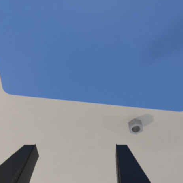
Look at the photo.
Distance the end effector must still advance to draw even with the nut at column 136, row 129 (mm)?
61 mm
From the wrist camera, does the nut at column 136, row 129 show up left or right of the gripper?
Right
